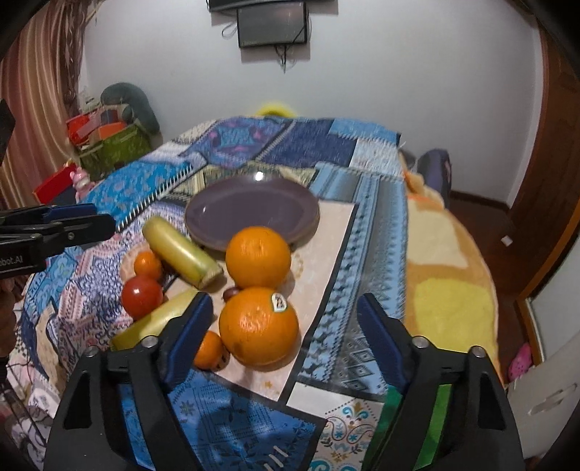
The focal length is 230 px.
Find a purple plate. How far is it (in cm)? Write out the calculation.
Position in the image: (234, 203)
Opposite edges: (185, 217), (318, 203)
Apparent size = sqrt((318 - 185)^2 + (217 - 203)^2) = 134 px
Physical size ≈ 19.4 cm
Depth = focal length * physical size / apparent size = 230 * 19.4 / 134 = 33.3 cm
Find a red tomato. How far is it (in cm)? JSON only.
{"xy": [141, 295], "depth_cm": 18.5}
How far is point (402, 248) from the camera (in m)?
0.269
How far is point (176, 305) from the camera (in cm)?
18.3
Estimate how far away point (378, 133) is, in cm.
51.9
